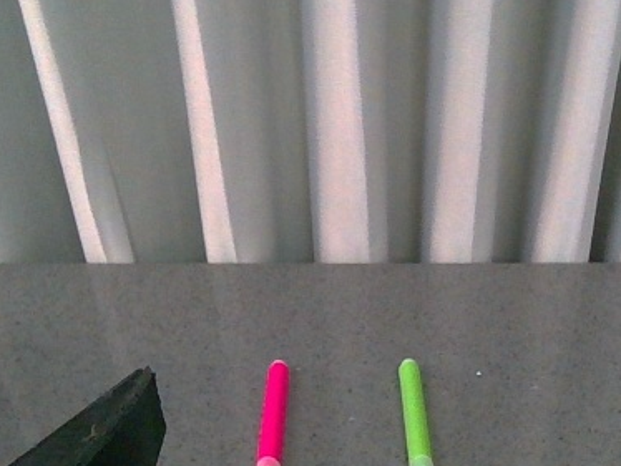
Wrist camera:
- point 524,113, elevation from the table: 148 mm
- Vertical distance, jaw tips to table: 268 mm
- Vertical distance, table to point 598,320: 0 mm
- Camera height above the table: 336 mm
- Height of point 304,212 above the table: 39 mm
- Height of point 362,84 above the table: 188 mm
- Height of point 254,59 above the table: 202 mm
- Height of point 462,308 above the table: 0 mm
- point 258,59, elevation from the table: 201 mm
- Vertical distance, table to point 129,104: 160 mm
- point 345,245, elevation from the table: 17 mm
